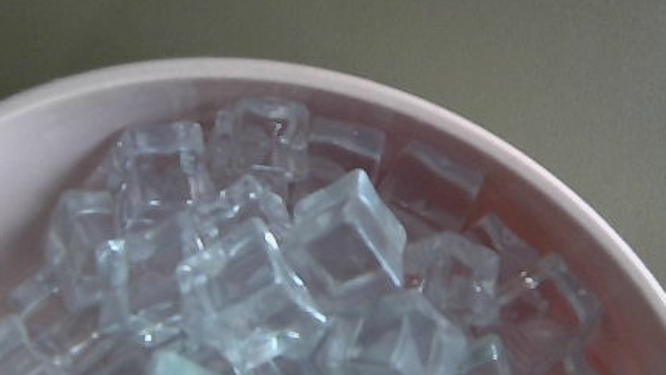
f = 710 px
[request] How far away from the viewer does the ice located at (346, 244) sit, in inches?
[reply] Roughly 6.4 inches.
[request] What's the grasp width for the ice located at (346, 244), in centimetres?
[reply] Roughly 2.6 centimetres.
